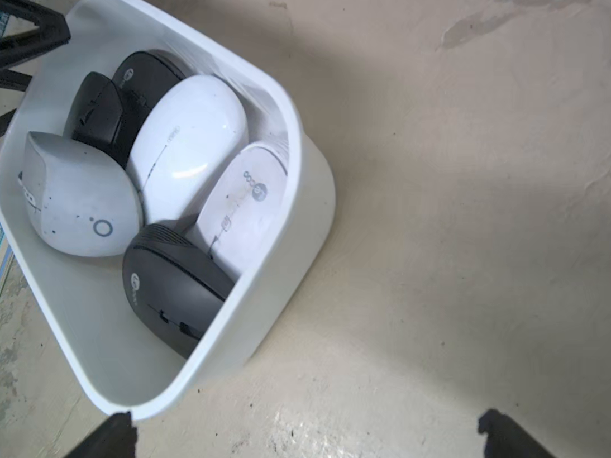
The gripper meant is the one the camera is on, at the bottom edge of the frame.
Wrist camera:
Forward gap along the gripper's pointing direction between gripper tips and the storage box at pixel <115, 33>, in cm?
About 23.1 centimetres, forward only.

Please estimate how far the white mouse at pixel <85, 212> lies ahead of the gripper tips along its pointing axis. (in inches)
Close to 5.4 inches.

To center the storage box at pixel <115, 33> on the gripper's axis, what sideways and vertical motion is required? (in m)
Move the gripper 0.139 metres left and 0.081 metres up.

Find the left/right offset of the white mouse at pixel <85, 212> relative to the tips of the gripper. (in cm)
Estimate: 13.2 centimetres left.

